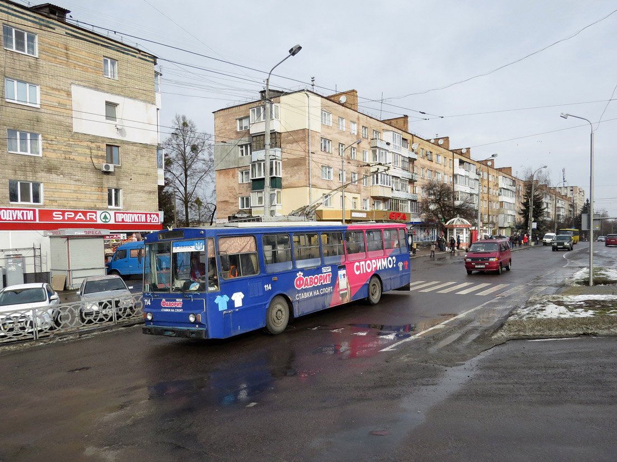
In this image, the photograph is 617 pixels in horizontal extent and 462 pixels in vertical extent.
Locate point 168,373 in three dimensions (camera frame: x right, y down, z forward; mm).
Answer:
(-2573, 2628, 7902)

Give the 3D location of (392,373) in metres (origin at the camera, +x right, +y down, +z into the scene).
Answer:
(1.43, 2.45, 7.31)

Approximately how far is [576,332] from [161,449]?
877 centimetres

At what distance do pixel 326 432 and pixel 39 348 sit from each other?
845 cm

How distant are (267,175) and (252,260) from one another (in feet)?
30.4

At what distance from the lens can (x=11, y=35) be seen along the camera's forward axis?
22.9 metres

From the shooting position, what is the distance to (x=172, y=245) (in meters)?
9.49

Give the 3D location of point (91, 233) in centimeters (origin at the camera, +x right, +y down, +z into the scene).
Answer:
(-1087, 12, 2160)

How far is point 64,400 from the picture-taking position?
6727 mm

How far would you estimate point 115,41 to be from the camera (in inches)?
1085

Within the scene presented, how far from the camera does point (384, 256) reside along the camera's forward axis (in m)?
15.7

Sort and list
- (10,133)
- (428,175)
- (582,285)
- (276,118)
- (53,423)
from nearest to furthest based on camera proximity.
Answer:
(53,423), (582,285), (10,133), (276,118), (428,175)

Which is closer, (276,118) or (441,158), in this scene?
(276,118)

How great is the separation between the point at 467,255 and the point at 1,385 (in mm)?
23388

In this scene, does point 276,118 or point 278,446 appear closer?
point 278,446

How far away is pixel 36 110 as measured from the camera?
23.8 m

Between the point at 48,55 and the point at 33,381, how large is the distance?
22948mm

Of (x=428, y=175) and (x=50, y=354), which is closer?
(x=50, y=354)

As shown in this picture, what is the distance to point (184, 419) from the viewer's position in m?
5.73

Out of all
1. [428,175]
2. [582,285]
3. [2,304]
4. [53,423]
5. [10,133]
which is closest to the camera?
[53,423]

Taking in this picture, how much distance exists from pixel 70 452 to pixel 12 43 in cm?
2548

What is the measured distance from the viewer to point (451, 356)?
8254 millimetres

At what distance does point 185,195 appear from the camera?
4630 cm
